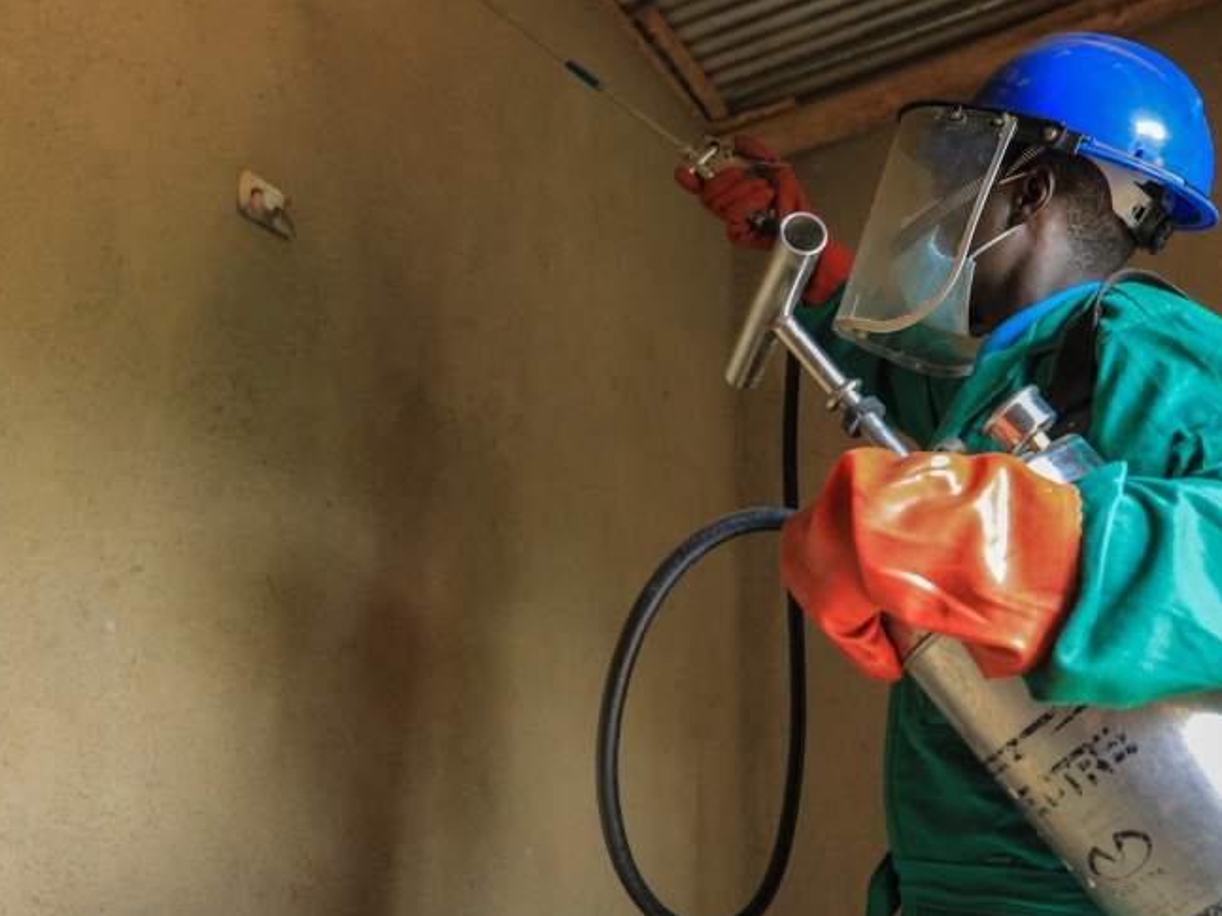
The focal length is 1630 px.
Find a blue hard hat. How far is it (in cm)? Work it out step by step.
Pixel: (1119, 112)
Endpoints: (1020, 53), (1215, 172)
Size in pixels = √((1215 - 1020)² + (172 - 53)²) = 228 px
True size ≈ 23.4 cm
Depth = focal length × true size / size in pixels = 1630 × 23.4 / 228 = 167.3 cm
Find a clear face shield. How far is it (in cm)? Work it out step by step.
Pixel: (928, 237)
Endpoints: (894, 361), (966, 106)
Size in pixels = √((966 - 894)² + (361 - 106)²) = 265 px
True size ≈ 27.5 cm
Depth = focal length × true size / size in pixels = 1630 × 27.5 / 265 = 169.2 cm
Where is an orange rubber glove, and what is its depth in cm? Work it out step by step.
Pixel: (937, 556)
Endpoints: (784, 552), (1077, 561)
Size in pixels = √((1077 - 784)² + (561 - 552)²) = 293 px
True size ≈ 21.0 cm
Depth = focal length × true size / size in pixels = 1630 × 21.0 / 293 = 116.8 cm
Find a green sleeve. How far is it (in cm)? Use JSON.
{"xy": [1213, 522], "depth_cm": 119.4}
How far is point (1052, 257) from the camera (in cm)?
166.0
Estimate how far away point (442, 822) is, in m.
1.961
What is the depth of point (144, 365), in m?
1.673
